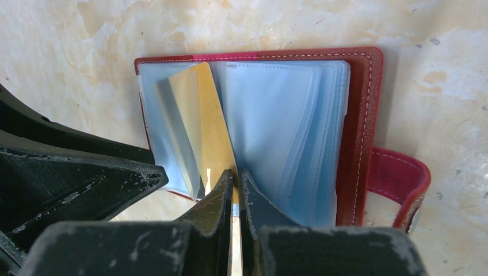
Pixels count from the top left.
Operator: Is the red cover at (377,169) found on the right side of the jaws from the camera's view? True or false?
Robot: True
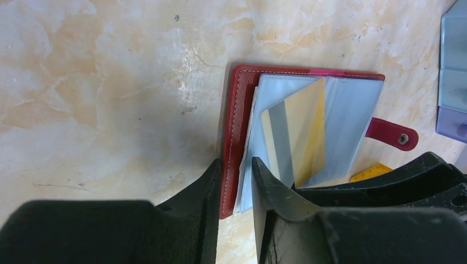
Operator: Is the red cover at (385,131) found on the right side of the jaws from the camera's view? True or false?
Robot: True
